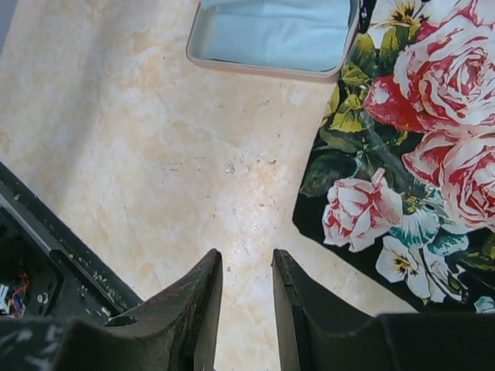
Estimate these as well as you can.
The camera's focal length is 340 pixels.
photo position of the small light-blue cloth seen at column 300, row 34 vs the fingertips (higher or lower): higher
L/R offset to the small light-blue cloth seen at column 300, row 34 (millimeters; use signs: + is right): 40
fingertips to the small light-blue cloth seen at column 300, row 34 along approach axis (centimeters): 20.6
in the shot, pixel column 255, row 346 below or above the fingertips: below
